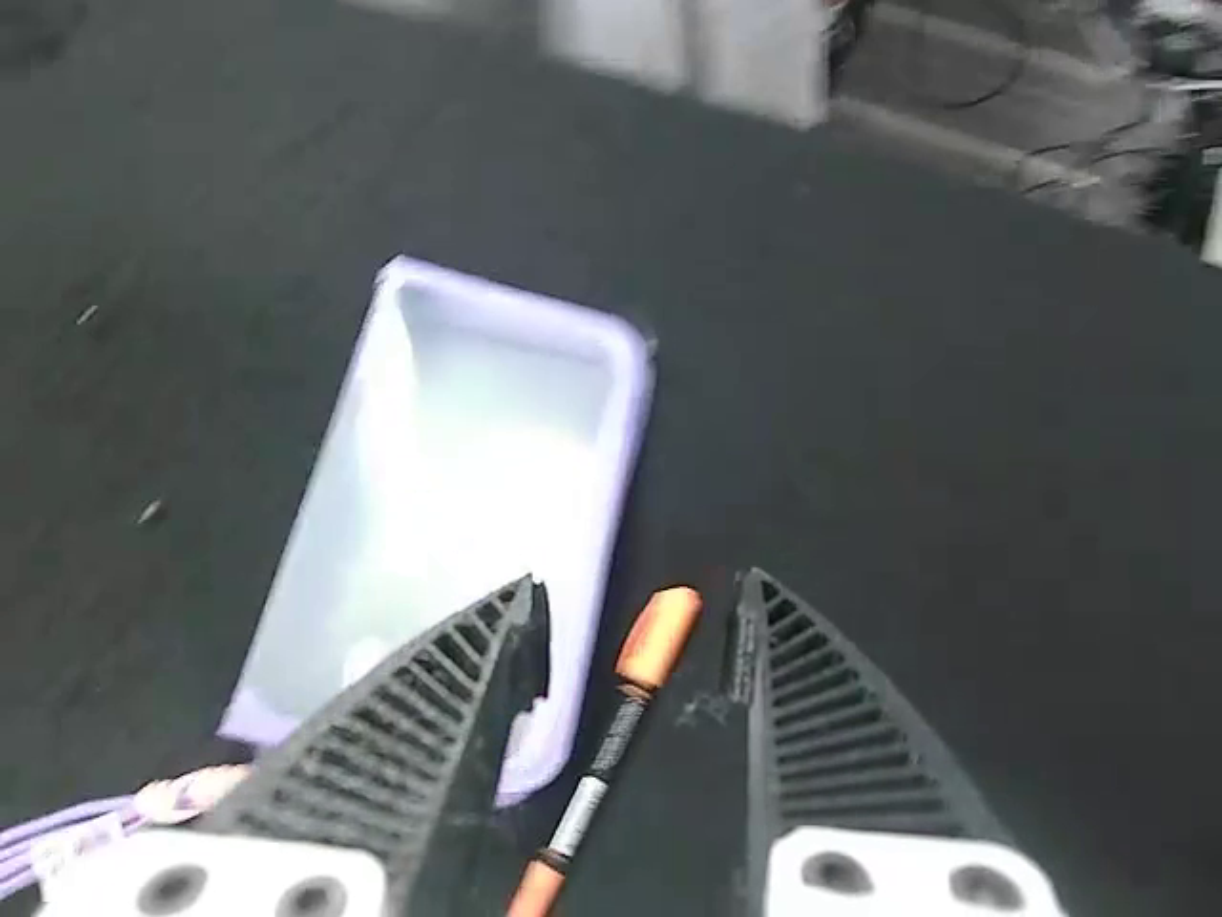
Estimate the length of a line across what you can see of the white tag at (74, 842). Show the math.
Actual size ≈ 3.6 cm
Edges: (36, 876), (109, 812)
Size in the image = √((109 − 36)² + (876 − 812)²) = 97 px
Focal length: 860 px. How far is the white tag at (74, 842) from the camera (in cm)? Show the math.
Depth = focal length × actual size ÷ size in the image = 860 × 3.6 ÷ 97 = 31.9 cm
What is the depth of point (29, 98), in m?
0.456
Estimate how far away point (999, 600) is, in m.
0.347
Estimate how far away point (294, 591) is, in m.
0.361
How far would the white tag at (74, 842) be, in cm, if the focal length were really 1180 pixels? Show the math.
Depth = focal length × actual size ÷ size in the image = 1180 × 3.6 ÷ 97 = 43.8 cm
